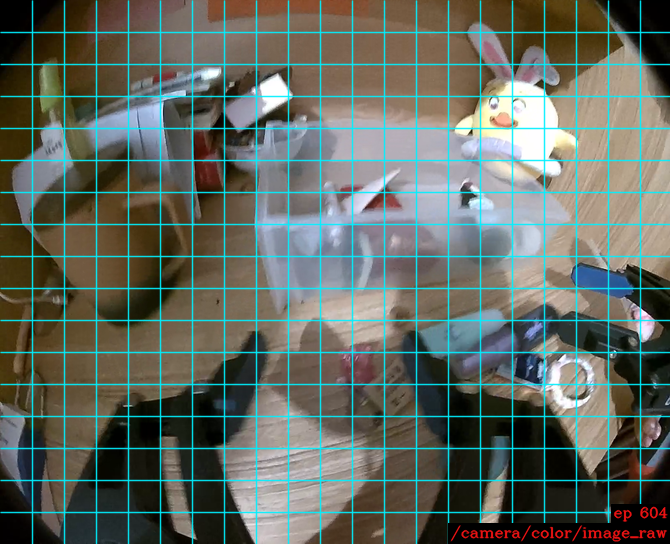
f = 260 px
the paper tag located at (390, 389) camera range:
13.1 cm.
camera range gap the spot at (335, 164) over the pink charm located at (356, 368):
11.3 cm.
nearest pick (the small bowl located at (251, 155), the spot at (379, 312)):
The spot at (379, 312).
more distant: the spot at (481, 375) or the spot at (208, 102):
The spot at (208, 102).
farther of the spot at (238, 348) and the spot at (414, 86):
The spot at (414, 86).
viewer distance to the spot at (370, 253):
15.0 cm.
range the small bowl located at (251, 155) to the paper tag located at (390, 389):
25.0 cm.
